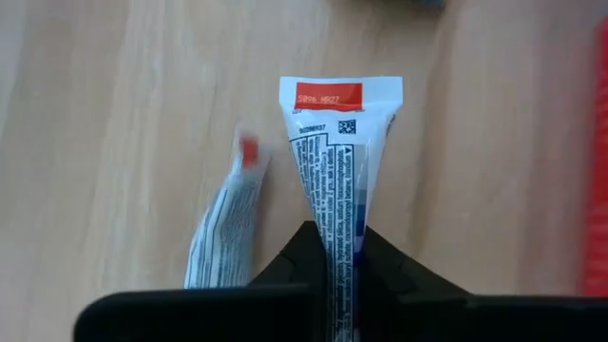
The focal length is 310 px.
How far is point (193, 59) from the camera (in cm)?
13.8
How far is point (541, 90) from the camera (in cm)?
13.1
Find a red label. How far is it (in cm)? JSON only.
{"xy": [336, 96], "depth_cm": 8.5}
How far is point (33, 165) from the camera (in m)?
0.14
